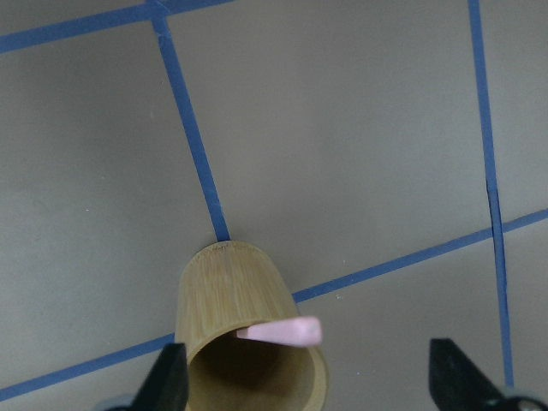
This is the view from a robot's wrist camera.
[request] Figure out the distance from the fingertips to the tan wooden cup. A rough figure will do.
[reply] The gap between the jaw tips and the tan wooden cup is about 80 mm.
